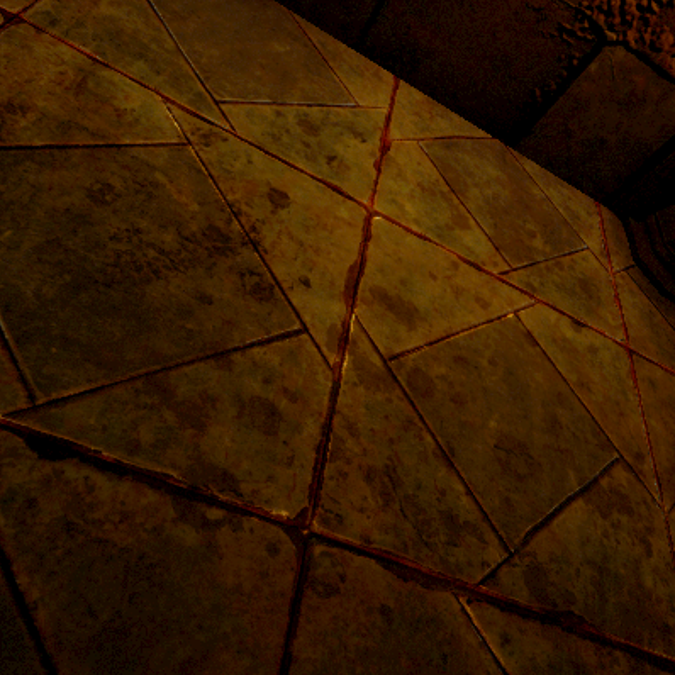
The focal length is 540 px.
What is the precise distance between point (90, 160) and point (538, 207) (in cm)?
180

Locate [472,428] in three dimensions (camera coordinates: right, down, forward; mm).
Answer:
(367, 252, 1492)

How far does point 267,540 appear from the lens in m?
1.06

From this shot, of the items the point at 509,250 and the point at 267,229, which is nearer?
the point at 267,229

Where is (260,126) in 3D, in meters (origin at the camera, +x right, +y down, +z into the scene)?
(-0.25, -0.67, 1.76)

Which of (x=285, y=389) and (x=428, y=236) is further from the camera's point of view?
(x=428, y=236)

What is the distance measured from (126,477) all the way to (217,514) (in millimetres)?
188

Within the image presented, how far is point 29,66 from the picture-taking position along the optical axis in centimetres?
143

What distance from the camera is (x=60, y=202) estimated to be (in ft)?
4.10

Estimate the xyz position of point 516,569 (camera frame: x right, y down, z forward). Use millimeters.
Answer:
(432, 563, 1308)

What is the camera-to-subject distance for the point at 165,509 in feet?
3.26

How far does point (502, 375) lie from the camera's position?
1.67 m

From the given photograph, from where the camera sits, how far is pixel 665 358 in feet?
7.24

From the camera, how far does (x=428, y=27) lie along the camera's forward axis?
2250 millimetres

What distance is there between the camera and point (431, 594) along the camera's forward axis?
116 centimetres

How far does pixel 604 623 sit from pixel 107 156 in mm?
1719

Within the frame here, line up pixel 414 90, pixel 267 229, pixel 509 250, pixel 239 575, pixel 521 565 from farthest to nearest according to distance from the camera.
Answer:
pixel 414 90 > pixel 509 250 > pixel 267 229 > pixel 521 565 > pixel 239 575

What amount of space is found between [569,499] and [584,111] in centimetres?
171

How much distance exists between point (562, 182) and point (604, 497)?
161 centimetres

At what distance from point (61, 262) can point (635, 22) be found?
221 cm

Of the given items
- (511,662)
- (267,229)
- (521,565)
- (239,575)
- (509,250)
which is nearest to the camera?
(239,575)

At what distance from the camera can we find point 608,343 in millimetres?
2063

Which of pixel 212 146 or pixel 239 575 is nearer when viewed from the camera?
pixel 239 575
